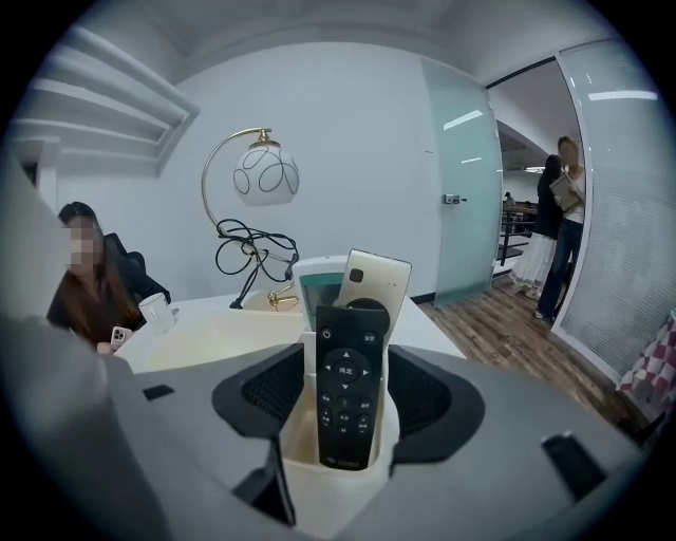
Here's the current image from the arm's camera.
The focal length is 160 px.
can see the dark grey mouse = no
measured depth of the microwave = microwave not visible
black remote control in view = yes
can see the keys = no
